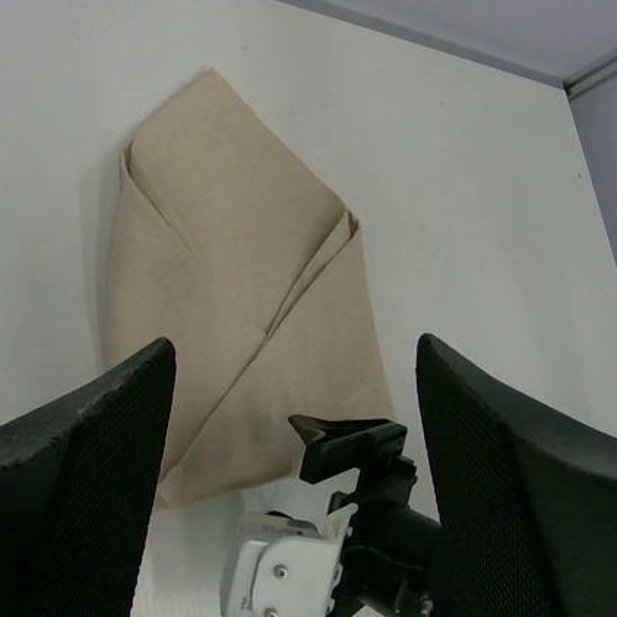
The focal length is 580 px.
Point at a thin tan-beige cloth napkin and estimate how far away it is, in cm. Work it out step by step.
Location: (237, 259)
Endpoints: (171, 102), (292, 470)
Span in pixels = √((292 - 171)² + (470 - 102)²) = 387 px
True span ≈ 31.4 cm
Distance = focal length × true span / span in pixels = 580 × 31.4 / 387 = 47.1 cm
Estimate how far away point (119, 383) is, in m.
0.11
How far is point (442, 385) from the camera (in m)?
0.12
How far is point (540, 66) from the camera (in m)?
0.85
